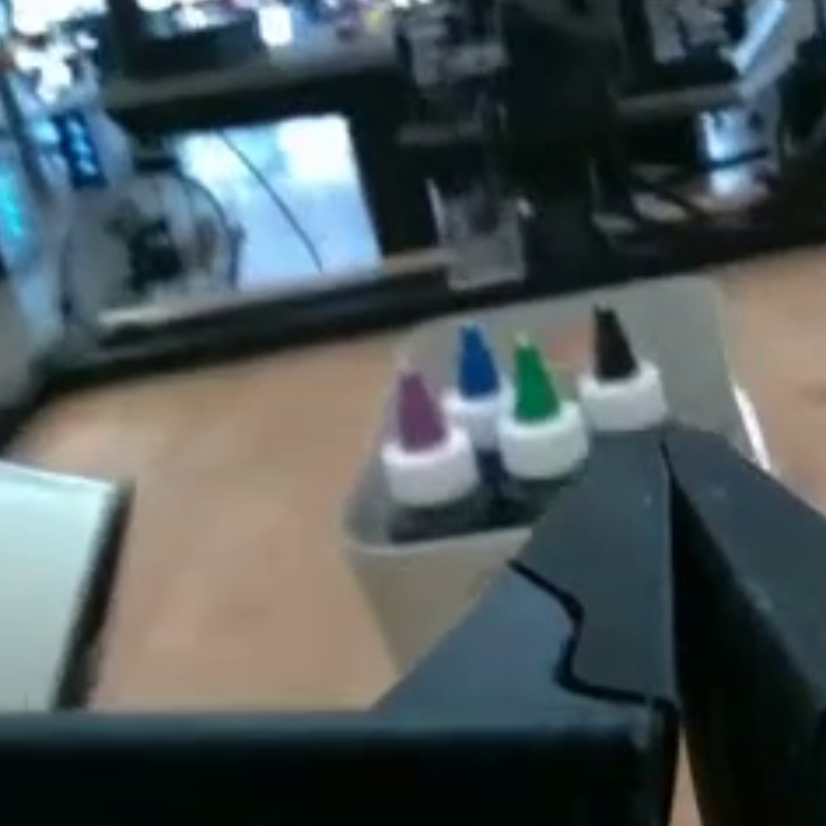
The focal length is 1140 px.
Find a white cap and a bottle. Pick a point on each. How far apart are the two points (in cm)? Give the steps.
White cap: pixel (544, 446), depth ≈ 34.8 cm
Bottle: pixel (442, 509), depth ≈ 34.6 cm
Offset in the image plane ≈ 3.6 cm
Depth offset = 34.8 − 34.6 = 0.2 cm
Distance = √(offset in the image plane² + depth offset²) = √(3.6² + 0.2²) = 3.6 cm
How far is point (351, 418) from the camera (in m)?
0.65
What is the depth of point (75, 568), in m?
0.28
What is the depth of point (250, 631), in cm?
46.2
